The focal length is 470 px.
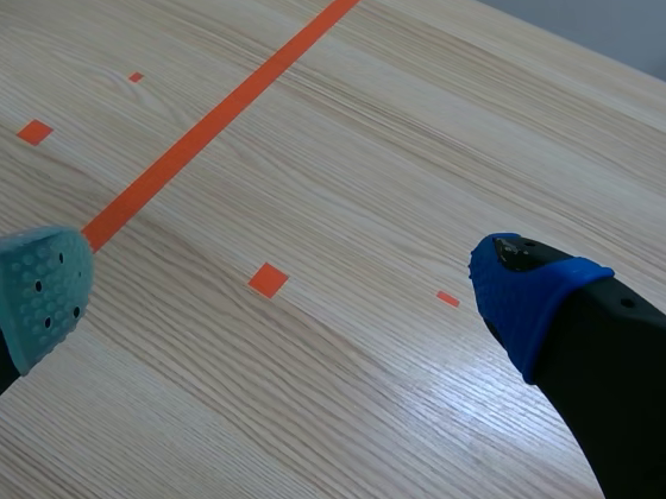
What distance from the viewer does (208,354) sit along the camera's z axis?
0.917ft

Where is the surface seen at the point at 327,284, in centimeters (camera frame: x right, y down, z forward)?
(-0.4, 2.3, 31.0)

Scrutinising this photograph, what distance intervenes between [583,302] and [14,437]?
0.28 metres

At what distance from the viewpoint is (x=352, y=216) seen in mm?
338

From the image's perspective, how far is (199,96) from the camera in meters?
0.38

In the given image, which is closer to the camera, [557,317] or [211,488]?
[557,317]

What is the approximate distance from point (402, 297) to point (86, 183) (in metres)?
0.24

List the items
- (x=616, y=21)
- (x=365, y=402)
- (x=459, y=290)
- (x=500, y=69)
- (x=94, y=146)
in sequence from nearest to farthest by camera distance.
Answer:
(x=365, y=402) → (x=459, y=290) → (x=94, y=146) → (x=500, y=69) → (x=616, y=21)

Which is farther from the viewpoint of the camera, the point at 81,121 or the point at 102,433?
the point at 81,121

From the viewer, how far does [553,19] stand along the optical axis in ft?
3.66

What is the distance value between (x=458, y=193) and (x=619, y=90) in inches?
8.71

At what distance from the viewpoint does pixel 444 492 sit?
259 millimetres

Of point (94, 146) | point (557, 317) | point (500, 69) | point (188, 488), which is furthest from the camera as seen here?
point (500, 69)

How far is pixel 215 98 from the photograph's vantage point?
1.239ft

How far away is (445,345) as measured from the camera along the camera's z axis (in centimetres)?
30.0

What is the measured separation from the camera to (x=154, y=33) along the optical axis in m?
0.41

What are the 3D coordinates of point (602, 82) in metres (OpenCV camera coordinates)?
(0.259, -0.161, 0.442)

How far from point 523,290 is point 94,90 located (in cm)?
38.3

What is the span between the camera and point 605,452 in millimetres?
80

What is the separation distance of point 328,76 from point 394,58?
0.224ft

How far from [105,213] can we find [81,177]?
0.04 m

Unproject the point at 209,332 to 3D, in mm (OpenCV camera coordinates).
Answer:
(-76, 51, 286)

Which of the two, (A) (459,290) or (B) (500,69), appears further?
(B) (500,69)
